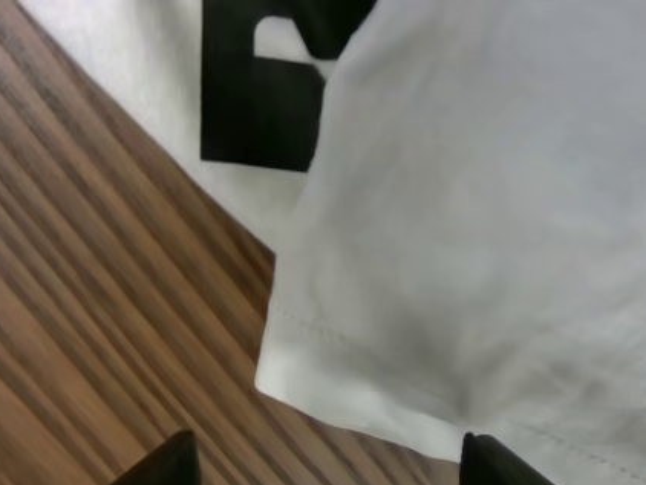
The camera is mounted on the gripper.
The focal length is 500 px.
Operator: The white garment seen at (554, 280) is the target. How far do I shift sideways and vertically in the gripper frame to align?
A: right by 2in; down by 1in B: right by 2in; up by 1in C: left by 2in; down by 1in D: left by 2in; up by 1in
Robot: B
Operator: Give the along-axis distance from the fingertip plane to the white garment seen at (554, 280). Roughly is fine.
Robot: 1in
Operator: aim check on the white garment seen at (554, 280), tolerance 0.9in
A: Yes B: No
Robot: B
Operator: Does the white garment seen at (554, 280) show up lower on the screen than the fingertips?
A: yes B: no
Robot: B
